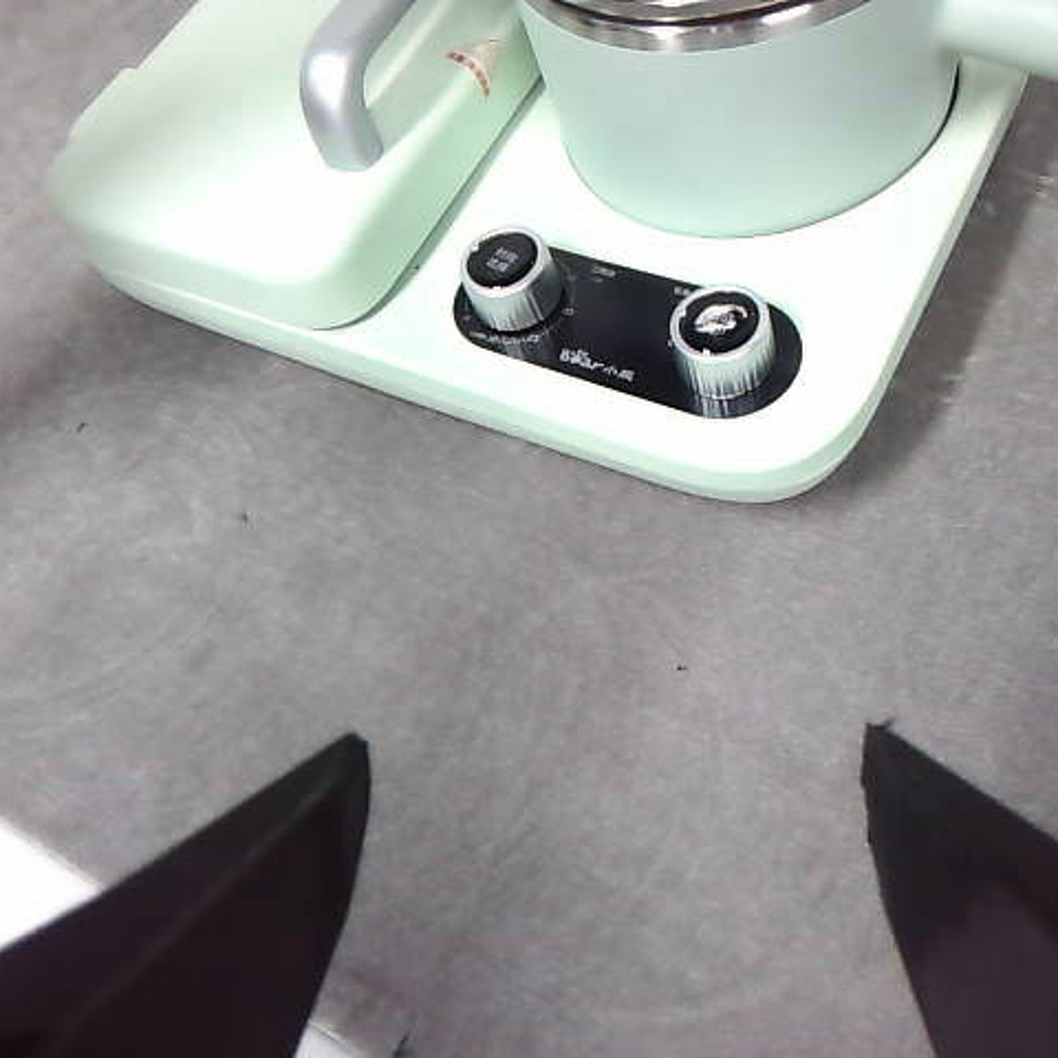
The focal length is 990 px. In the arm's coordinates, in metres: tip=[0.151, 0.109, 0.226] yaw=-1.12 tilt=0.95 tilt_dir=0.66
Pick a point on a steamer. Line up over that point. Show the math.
Steamer: at (763, 133)
Going straight down, the gripper lands at: (798, 987)
Offset right in the image ~ 0.021 m, after correcting for the viewing angle (in raw pixels, the point is left of the landing spot)
Offset up in the image ~ 0.241 m
Image right, in the arm's axes = (cos(yaw), sin(yaw)) = (cos(-1.12), sin(-1.12)) = (0.436, -0.900)
Image up, in the arm's axes = (-sin(yaw), cos(yaw)) = (0.900, 0.436)
Move = offset right * image right + offset up * image up = 0.021 * (0.436, -0.900) + 0.241 * (0.900, 0.436) = (0.226, 0.086) m
Goal = tip + move = (0.151, 0.109) + (0.226, 0.086) = (0.377, 0.195) m
Length of the move = sqrt(0.226**2 + 0.086**2) = 0.242 m
Lined up before moving (within 0.02 m)? 0.242 >= 0.02, so no
